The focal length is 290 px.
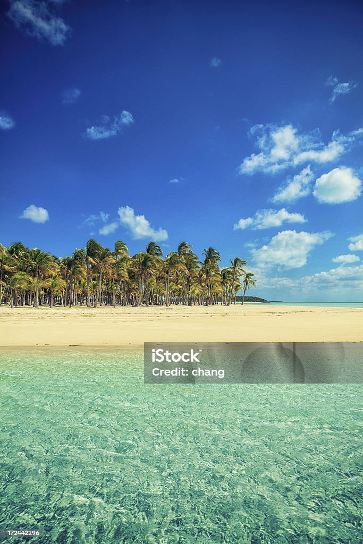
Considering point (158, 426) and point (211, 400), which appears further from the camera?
point (211, 400)

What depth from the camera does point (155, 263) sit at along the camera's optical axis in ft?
228

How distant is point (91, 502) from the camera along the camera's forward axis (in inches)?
139

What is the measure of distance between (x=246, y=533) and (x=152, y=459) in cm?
182

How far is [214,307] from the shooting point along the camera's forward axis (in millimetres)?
70750

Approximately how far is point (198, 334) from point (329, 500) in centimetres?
1284

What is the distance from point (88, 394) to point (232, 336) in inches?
395

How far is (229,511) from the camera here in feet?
11.1

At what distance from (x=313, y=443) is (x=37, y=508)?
167 inches

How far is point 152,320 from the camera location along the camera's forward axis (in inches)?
1010

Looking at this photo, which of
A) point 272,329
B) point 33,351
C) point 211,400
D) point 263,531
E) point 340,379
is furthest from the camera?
point 272,329

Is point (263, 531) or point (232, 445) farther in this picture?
point (232, 445)

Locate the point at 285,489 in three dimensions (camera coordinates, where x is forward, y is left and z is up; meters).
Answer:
(3.78, -1.37, -2.87)

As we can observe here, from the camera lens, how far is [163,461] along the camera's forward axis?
174 inches

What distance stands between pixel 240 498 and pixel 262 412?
9.20 feet

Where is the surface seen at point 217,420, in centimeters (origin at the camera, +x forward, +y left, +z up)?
(579, -73, -302)

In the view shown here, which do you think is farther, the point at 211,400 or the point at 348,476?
the point at 211,400

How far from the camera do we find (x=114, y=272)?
72500 millimetres

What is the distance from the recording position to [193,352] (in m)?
11.8

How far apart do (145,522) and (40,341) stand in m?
12.4

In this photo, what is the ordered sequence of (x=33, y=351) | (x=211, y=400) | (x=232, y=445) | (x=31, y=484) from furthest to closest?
1. (x=33, y=351)
2. (x=211, y=400)
3. (x=232, y=445)
4. (x=31, y=484)

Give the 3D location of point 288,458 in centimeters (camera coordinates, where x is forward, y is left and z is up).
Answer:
(448, -169, -292)

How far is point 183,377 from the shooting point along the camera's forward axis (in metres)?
8.87
